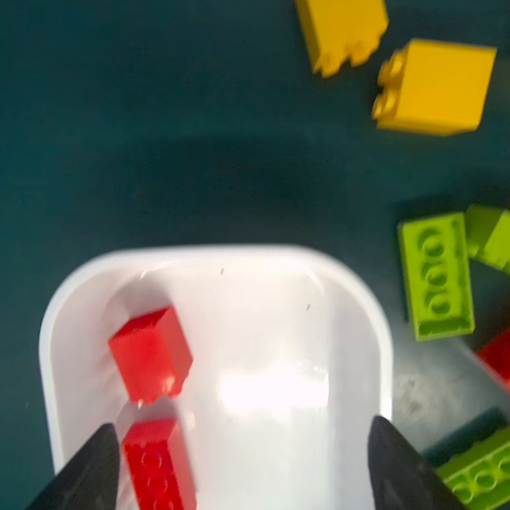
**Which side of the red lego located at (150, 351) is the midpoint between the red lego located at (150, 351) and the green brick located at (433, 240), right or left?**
Right

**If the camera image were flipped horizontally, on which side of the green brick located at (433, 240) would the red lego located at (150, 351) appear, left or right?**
Right

